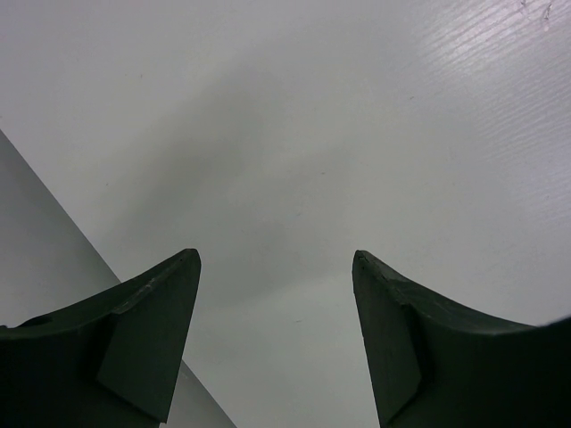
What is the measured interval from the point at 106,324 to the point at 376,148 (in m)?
0.188

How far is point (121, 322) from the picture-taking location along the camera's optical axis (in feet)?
0.270

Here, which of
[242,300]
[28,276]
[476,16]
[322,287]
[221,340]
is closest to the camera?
[476,16]

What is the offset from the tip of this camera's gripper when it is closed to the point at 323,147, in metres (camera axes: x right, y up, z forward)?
(0.029, 0.063, 0.080)

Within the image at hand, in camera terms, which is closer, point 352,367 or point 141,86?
point 141,86

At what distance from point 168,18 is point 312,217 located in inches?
6.31

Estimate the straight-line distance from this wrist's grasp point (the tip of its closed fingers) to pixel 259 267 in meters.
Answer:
0.128

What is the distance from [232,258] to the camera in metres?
0.276

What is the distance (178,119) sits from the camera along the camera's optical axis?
243 millimetres

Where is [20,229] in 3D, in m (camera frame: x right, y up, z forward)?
(-0.266, -0.011, 0.344)

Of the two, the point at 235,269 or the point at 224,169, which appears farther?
the point at 235,269

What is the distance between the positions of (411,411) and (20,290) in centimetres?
37.2

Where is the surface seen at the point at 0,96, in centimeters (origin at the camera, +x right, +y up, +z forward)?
(-22.2, 9.4, 26.6)

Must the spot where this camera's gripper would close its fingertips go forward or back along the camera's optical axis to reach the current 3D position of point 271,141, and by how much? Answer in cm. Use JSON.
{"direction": "forward", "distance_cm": 8.6}

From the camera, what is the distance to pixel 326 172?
235 mm

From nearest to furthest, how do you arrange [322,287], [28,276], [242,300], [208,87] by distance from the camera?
1. [208,87]
2. [322,287]
3. [242,300]
4. [28,276]

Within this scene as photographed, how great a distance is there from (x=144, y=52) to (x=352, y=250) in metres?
0.197

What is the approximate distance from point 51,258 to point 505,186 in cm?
41.1

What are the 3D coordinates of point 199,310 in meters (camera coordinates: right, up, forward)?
(-0.077, -0.080, 0.303)

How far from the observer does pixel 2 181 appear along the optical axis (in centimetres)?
33.9

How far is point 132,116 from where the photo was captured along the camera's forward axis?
0.818ft

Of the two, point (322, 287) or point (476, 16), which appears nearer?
point (476, 16)

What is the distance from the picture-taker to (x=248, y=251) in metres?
0.270

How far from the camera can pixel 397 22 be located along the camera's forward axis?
195 mm

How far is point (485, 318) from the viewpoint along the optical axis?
0.075 metres

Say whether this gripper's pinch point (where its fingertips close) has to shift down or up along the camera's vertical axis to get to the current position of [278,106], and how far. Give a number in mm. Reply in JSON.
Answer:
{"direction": "up", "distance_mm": 89}

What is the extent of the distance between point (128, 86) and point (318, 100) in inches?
5.30
